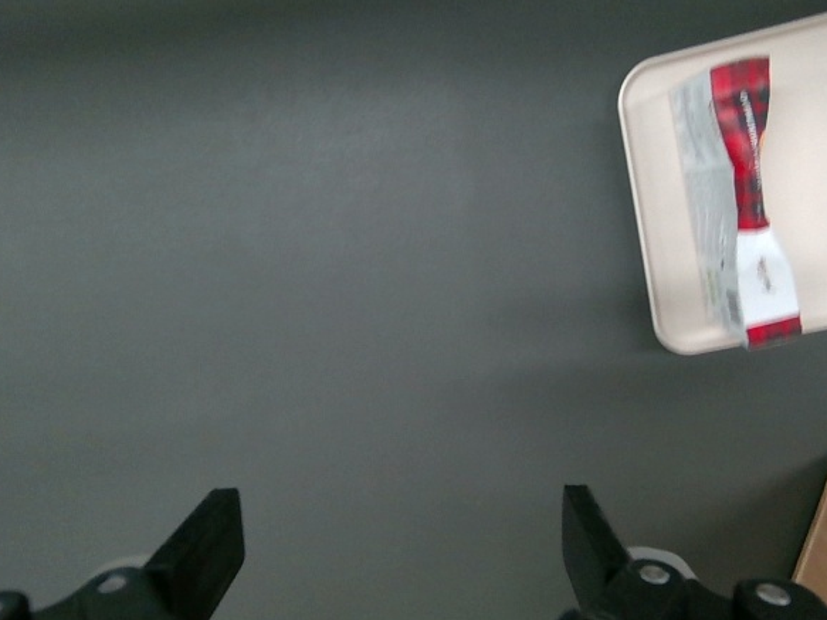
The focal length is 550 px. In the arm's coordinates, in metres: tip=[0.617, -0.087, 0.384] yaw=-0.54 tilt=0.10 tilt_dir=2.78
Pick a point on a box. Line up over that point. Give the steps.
Box: at (739, 200)
Going straight down, the gripper lands at: (459, 295)
Error right in the picture ≈ 0.225 m
Error up in the picture ≈ 0.087 m
Picture right, in the arm's axes = (cos(yaw), sin(yaw)) = (cos(-0.54), sin(-0.54)) = (0.858, -0.514)
Picture up, in the arm's axes = (-sin(yaw), cos(yaw)) = (0.514, 0.858)
Move = error right × picture right + error up × picture up = 0.225 × (0.858, -0.514) + 0.087 × (0.514, 0.858) = (0.238, -0.041) m
Target = tip + move = (0.617, -0.087) + (0.238, -0.041) = (0.855, -0.128) m
Distance to move = √(0.238² + (-0.041)²) = 0.242 m
Lined up already (within 0.02 m)? 0.242 ≥ 0.02, so no
